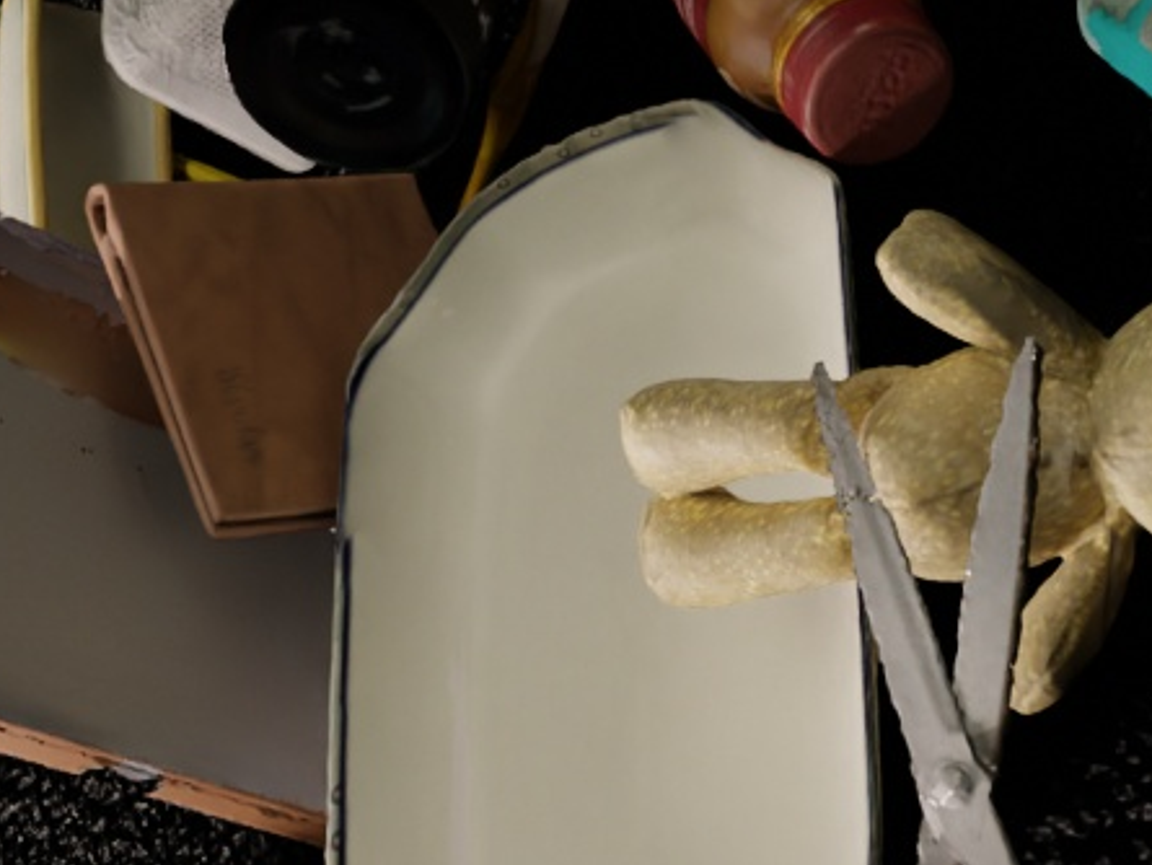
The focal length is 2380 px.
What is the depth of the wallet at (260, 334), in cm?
67.2
